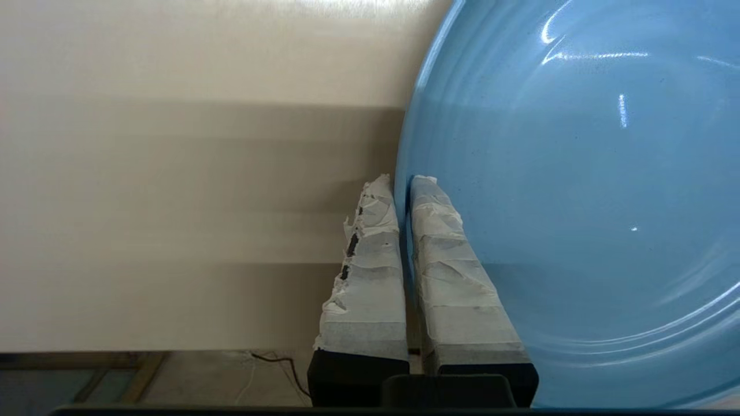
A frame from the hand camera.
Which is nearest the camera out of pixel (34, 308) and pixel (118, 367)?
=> pixel (34, 308)
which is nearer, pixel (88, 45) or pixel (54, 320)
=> pixel (88, 45)
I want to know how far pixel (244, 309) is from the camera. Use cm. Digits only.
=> 15.8
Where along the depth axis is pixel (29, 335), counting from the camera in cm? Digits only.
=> 15.4
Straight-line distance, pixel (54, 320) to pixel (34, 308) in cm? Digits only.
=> 0.8
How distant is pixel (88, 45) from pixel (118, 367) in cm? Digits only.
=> 126.1
